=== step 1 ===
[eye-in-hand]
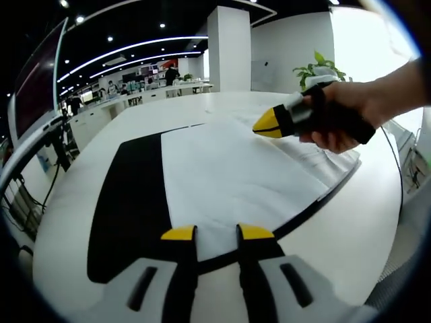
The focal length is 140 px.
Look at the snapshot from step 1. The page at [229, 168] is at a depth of 19.3 cm.
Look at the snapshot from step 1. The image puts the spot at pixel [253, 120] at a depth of 33.8 cm.
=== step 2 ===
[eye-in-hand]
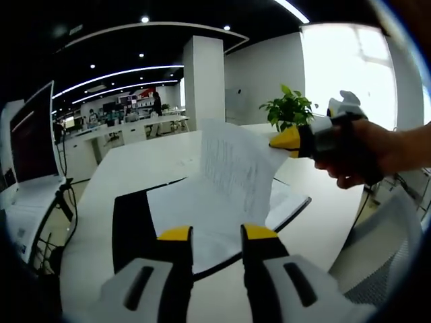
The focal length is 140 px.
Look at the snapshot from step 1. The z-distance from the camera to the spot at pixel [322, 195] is 13.5 cm.
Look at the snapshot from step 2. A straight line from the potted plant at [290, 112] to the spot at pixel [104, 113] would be 598.5 cm long.
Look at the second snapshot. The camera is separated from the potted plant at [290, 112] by 77.3 cm.
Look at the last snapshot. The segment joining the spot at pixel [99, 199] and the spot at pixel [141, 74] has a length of 662.8 cm.
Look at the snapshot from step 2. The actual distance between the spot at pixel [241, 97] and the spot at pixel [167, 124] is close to 282.1 cm.
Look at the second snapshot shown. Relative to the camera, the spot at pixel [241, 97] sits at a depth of 332.3 cm.
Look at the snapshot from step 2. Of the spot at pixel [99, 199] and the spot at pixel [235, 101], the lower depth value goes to the spot at pixel [99, 199].
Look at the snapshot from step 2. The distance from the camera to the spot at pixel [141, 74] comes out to 473.1 cm.
